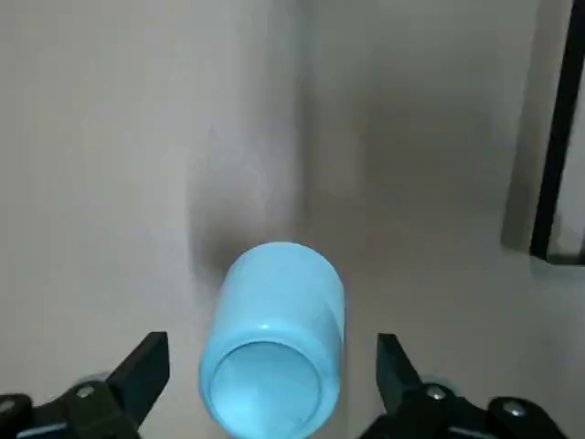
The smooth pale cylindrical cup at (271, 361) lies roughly 3.1 cm from the fingertips.
